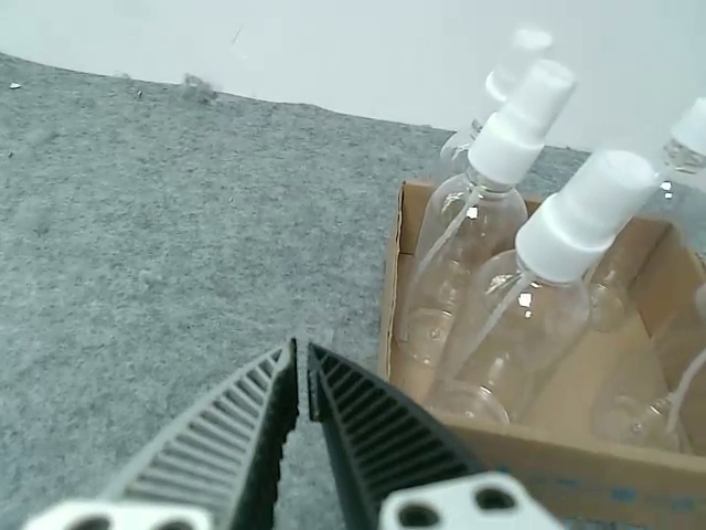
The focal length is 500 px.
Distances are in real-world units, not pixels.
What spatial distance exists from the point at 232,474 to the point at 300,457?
150 millimetres

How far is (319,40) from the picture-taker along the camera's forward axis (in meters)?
0.48

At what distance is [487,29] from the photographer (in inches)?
17.42

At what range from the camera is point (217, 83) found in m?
0.50

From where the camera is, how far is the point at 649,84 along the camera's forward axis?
450 mm

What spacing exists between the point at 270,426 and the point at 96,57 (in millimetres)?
520

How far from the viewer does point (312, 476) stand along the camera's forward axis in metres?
0.22

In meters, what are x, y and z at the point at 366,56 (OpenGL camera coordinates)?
(0.016, 0.204, -0.478)

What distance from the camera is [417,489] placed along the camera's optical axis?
78 mm

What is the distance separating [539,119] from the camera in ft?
0.59

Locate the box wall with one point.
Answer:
(530, 457)

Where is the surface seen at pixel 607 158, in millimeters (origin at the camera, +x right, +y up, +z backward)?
(70, 30, -136)

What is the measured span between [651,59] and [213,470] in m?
0.50

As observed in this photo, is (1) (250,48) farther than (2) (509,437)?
Yes

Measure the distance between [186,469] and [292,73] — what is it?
474 mm

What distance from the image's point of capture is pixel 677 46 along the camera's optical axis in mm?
426

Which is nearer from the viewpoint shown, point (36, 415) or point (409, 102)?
point (36, 415)

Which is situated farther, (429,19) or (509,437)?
(429,19)
